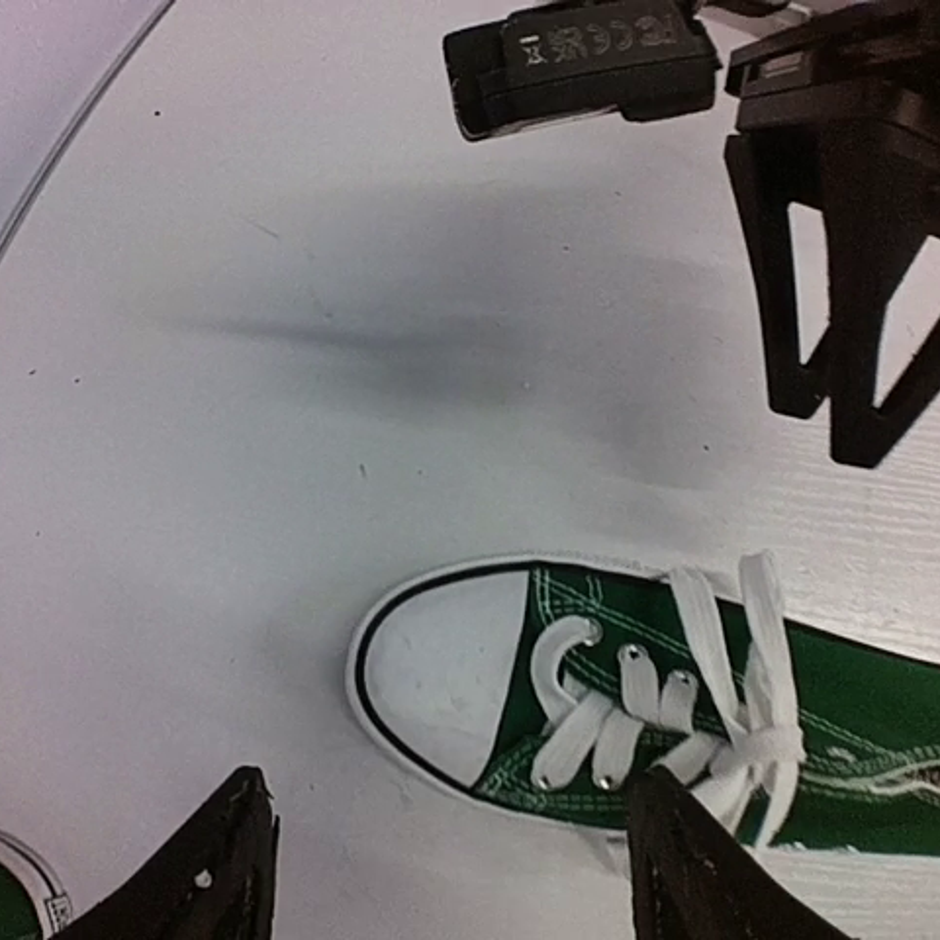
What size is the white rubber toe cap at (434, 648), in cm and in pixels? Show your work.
Actual size ~ 6.4 cm
Opposite edges: (406, 762), (454, 572)
Size in pixels = sqrt((454 - 406)**2 + (762 - 572)**2) = 196 px
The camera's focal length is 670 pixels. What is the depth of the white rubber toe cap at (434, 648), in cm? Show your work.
Depth = focal length * actual size / size in pixels = 670 * 6.4 / 196 = 21.9 cm
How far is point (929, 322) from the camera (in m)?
0.24
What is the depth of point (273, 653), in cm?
25.3
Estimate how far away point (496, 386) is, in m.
0.27
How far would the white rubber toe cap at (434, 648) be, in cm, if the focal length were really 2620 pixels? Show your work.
Depth = focal length * actual size / size in pixels = 2620 * 6.4 / 196 = 85.6 cm
